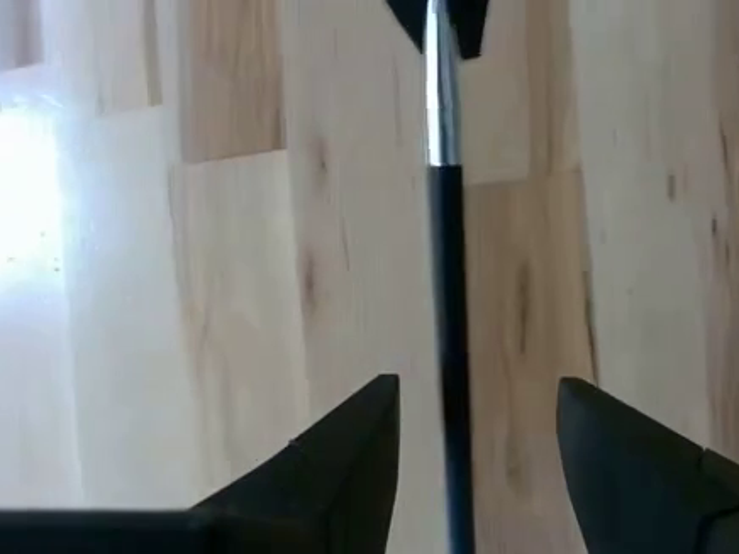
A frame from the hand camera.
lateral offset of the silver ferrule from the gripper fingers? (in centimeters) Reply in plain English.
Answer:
It comes to 1.0cm to the left.
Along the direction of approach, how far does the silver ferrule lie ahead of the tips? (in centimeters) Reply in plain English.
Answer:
I'd say 0.6cm.
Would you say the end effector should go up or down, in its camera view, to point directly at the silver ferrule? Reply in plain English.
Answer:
Up.
